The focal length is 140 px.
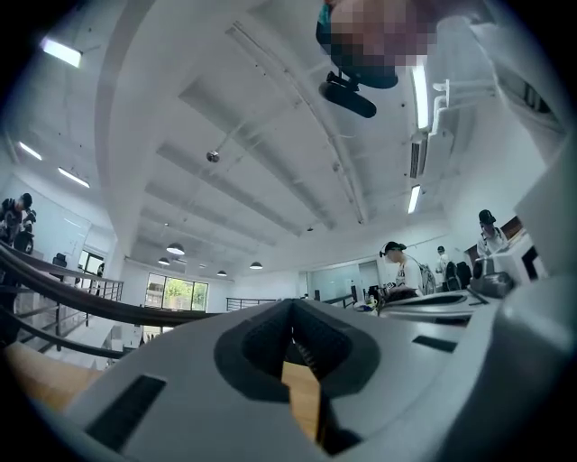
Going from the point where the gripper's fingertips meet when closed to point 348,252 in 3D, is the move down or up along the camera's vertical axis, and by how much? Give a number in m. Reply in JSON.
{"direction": "down", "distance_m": 0.743}

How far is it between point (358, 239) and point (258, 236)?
411.9cm

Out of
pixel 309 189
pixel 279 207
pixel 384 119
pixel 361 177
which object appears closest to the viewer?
pixel 384 119

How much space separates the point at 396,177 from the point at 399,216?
2.048 meters

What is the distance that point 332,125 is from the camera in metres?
1.796

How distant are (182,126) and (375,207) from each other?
215.06 inches

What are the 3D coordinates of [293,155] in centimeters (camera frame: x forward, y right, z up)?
(256.8, 12.0, 154.9)

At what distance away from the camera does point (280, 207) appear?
14.338 ft

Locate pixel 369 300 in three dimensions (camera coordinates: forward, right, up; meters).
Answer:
(2.483, 1.757, -1.504)

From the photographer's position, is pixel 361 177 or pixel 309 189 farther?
pixel 309 189

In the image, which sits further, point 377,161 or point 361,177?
point 361,177

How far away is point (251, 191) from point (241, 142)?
1.593 m

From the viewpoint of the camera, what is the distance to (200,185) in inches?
126.68

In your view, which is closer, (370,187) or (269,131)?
(269,131)

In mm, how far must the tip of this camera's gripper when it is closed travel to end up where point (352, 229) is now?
5538

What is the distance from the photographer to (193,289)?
5.490m

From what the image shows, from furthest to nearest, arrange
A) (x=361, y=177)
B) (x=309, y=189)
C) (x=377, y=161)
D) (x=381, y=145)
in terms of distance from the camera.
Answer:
(x=309, y=189), (x=361, y=177), (x=377, y=161), (x=381, y=145)

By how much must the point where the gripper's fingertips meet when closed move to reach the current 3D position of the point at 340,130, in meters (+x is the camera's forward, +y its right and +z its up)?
(1.828, 0.899, 1.792)

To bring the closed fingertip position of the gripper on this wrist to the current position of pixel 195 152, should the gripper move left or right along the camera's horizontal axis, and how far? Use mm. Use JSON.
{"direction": "left", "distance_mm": 1993}

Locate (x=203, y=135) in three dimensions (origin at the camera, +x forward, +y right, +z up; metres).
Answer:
(2.054, -1.625, 1.845)

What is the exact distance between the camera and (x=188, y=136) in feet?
6.585

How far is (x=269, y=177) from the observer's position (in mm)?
3163

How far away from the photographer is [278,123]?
1.944 meters

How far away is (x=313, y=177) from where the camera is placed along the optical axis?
3.090m

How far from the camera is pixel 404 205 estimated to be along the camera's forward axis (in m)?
3.646

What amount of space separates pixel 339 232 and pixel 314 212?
1.783 meters

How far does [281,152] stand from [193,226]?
14.732 feet
